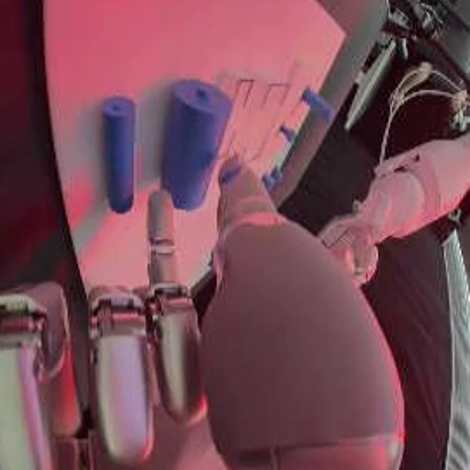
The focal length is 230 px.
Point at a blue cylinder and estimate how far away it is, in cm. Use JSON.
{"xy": [196, 115], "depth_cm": 10.6}
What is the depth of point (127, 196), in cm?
11.4
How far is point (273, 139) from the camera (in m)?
0.27
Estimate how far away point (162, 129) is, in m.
0.13
